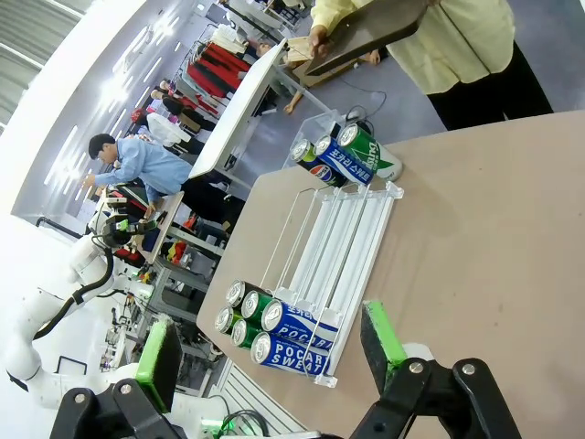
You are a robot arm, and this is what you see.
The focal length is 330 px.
the rack seen at [338, 238] depth estimate - 0.68 m
pixel [247, 107] compared to pixel [151, 32], nearer - pixel [247, 107]
pixel [153, 356] depth (from camera) - 0.11 m
farther from viewpoint pixel [427, 64] vs pixel [202, 337] - pixel [202, 337]
